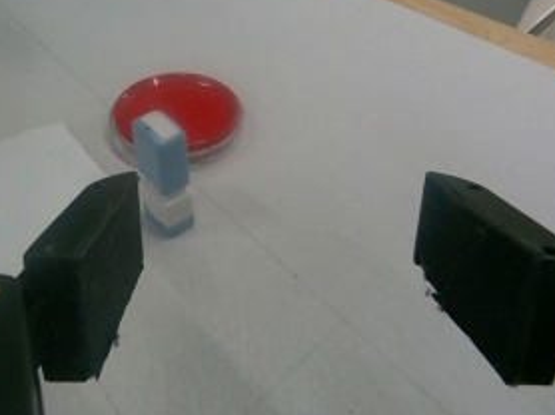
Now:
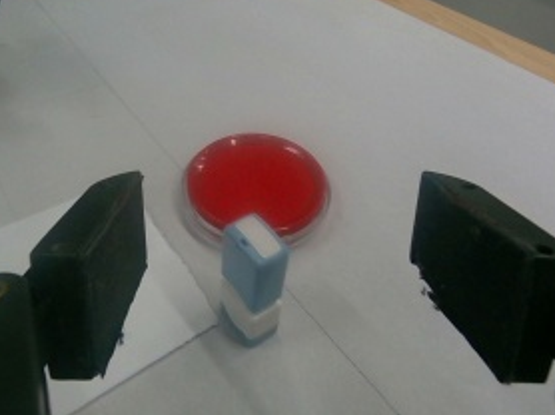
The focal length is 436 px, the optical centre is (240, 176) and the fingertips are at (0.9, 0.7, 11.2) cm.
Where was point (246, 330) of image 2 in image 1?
[163, 218]
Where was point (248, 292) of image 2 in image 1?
[156, 175]
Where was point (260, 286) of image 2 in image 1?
[165, 168]
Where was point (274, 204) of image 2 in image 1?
[192, 126]
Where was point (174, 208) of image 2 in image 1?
[104, 139]
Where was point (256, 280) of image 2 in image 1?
[160, 161]
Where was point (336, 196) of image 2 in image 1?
[250, 120]
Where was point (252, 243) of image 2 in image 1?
[154, 128]
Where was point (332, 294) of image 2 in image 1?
[244, 194]
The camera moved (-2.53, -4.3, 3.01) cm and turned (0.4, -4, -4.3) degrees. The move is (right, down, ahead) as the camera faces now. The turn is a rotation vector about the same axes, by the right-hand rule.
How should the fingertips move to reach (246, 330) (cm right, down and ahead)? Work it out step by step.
Match in image 1: (163, 218)
Lens distortion: small
Corrected for the turn = (163, 218) rotated by (-0.4, 4, 4.3) degrees = (191, 216)
Parallax in y = 216 - 330 = -114 px
Pixels from centre = 216 - 176 = 40 px
Depth = (focal length · move down - pixels from centre · move ahead) / parallax = (436 · (-4.3) - 40 · 3.01) / (-114) = (-1874.8 - 120.4) / (-114) = -1995.2 / (-114) = 17.5 cm
Right of the camera = (x - centre x) · depth / focal length = (246 - 240) · 17.5 / 436 = 0.2 cm
Down from the camera = (y - centre y) · depth / focal length = (330 - 176) · 17.5 / 436 = 6.2 cm
Offset = (right, down, depth) - fingertips = (0.2, 6.2, 17.5) - (0.9, 0.7, 11.2) = (-0.7, 5.5, 6.3) cm
Would closing now pinch that exact spot? no
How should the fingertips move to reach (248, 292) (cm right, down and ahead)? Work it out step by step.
Match in image 1: (156, 175)
Lens distortion: small
Corrected for the turn = (156, 175) rotated by (-0.4, 4, 4.3) degrees = (187, 173)
Parallax in y = 173 - 292 = -119 px
Pixels from centre = 173 - 176 = -3 px
Depth = (focal length · move down - pixels from centre · move ahead) / parallax = (436 · (-4.3) - (-3) · 3.01) / (-119) = (-1874.8 - (-9.03)) / (-119) = -1865.77 / (-119) = 15.7 cm
Right of the camera = (x - centre x) · depth / focal length = (248 - 240) · 15.7 / 436 = 0.3 cm
Down from the camera = (y - centre y) · depth / focal length = (292 - 176) · 15.7 / 436 = 4.2 cm
Offset = (right, down, depth) - fingertips = (0.3, 4.2, 15.7) - (0.9, 0.7, 11.2) = (-0.6, 3.5, 4.5) cm
Would closing now pinch that exact spot? no
